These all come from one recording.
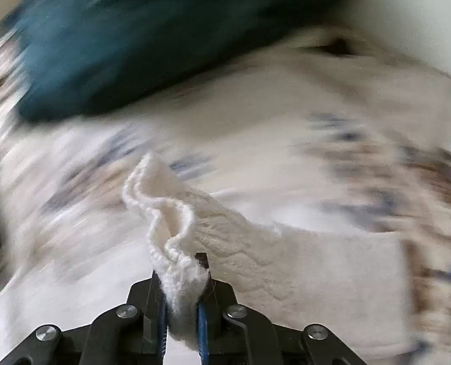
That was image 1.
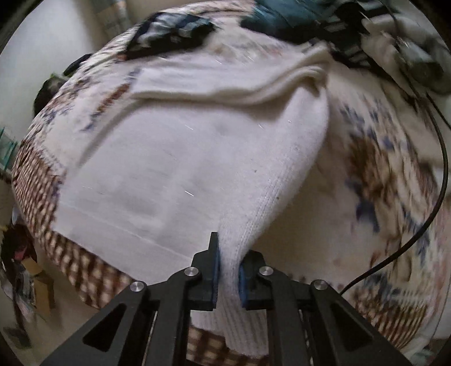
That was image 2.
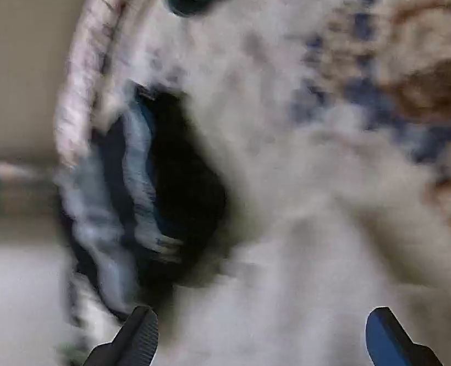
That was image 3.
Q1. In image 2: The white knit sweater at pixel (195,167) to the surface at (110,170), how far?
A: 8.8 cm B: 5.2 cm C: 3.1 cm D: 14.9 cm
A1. D

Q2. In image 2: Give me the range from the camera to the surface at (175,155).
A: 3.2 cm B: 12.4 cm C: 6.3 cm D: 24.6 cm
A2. D

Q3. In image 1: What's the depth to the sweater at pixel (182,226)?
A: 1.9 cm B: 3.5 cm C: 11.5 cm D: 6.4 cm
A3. C

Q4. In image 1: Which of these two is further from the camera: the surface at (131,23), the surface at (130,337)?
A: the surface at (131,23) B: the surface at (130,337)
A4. A

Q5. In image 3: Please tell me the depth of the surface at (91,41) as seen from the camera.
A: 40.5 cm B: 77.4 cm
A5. B

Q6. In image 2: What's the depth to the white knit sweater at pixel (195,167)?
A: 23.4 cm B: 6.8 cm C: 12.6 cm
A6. A

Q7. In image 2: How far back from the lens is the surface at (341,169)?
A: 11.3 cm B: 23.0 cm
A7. B

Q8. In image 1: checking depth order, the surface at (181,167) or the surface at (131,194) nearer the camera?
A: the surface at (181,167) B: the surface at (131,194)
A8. B

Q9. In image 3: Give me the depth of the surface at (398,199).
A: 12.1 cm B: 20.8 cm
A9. B

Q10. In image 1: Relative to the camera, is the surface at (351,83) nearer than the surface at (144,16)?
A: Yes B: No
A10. B

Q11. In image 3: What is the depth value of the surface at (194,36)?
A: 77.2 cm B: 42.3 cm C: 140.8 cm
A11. B

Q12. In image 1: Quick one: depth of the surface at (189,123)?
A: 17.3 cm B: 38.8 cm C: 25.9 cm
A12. B

